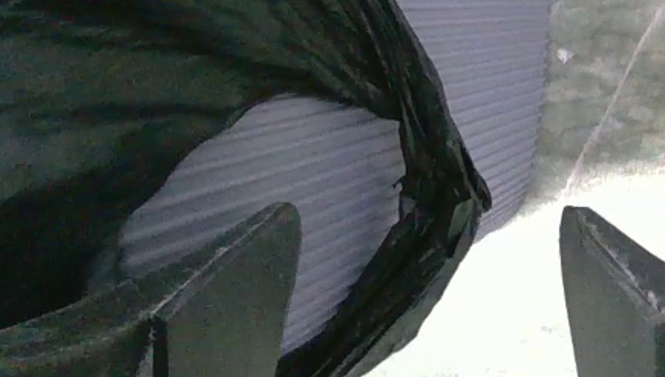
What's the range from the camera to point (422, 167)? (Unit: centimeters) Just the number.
17.9
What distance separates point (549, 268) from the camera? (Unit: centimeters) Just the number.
29.4
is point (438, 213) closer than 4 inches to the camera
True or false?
False.
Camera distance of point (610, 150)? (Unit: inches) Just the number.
10.2
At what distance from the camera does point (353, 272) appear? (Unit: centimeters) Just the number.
19.1
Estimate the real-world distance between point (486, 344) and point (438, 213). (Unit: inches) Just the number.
6.7
